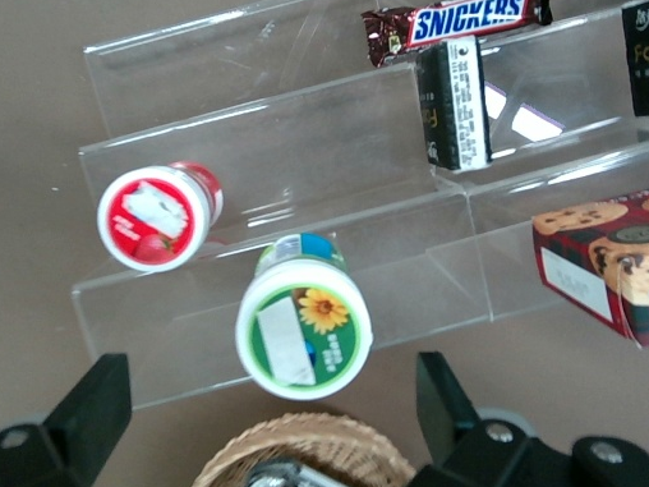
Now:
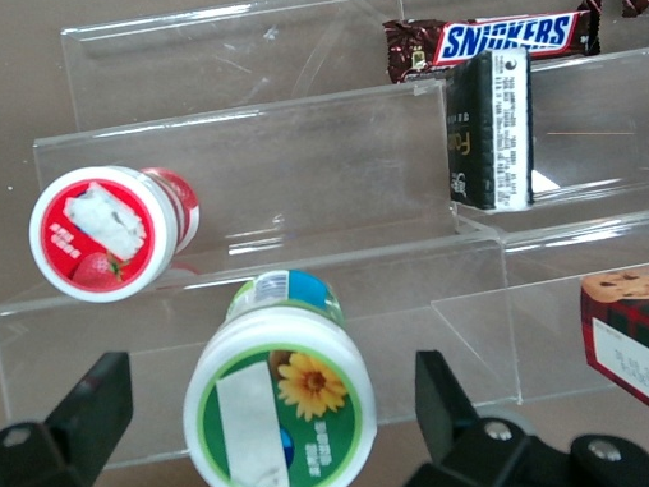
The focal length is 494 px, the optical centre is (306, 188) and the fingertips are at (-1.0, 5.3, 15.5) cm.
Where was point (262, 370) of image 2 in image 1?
[287, 302]
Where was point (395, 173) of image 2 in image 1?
[381, 145]
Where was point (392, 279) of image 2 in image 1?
[382, 232]
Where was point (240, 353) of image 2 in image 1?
[271, 293]
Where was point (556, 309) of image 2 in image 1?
[517, 245]
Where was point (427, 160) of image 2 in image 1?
[406, 132]
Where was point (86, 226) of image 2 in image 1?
[141, 215]
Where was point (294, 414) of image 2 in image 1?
[313, 330]
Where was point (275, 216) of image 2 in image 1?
[284, 190]
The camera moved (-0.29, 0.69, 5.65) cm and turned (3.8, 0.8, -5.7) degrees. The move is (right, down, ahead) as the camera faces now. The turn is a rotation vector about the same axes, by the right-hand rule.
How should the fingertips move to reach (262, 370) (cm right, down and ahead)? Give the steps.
In image 1: (287, 302)
Lens distortion: small
Corrected for the turn = (287, 302) rotated by (-3.8, -0.8, 5.7) degrees = (267, 334)
Disparity in y = 334 − 370 = -36 px
Pixels from centre = 334 − 188 = 146 px
Depth = (focal length × move down − pixels from centre × move ahead) ÷ disparity = (494 × 0.69 − 146 × 5.65) ÷ (-36) = (340.86 − 824.9) ÷ (-36) = -484.04 ÷ (-36) = 13.4 cm
Right of the camera = (x − centre x) × depth ÷ focal length = (262 − 306) × 13.4 ÷ 494 = -1.2 cm
Down from the camera = (y − centre y) × depth ÷ focal length = (370 − 188) × 13.4 ÷ 494 = 4.9 cm
From the fingertips = (right, down, depth) − fingertips = (-1.2, 4.9, 13.4) − (-1.0, 5.3, 15.5) = (-0.2, -0.4, -2.1) cm
Between the fingers? yes
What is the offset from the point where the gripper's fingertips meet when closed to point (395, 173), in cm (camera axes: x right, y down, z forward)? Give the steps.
In image 1: (381, 145)
Lens distortion: small
Corrected for the turn = (381, 145) rotated by (-3.8, -0.8, 5.7) degrees = (376, 185)
Disparity in x = 376 − 395 = -19 px
Pixels from centre = 376 − 306 = 70 px
Depth = (focal length × move right − pixels from centre × move ahead) ÷ disparity = (494 × (-0.29) − 70 × 5.65) ÷ (-19) = (-143.26 − 395.5) ÷ (-19) = -538.76 ÷ (-19) = 28.4 cm
Right of the camera = (x − centre x) × depth ÷ focal length = (395 − 306) × 28.4 ÷ 494 = 5.1 cm
Down from the camera = (y − centre y) × depth ÷ focal length = (173 − 188) × 28.4 ÷ 494 = -0.9 cm
From the fingertips = (right, down, depth) − fingertips = (5.1, -0.9, 28.4) − (-1.0, 5.3, 15.5) = (6.1, -6.2, 12.9) cm
Between the fingers? no
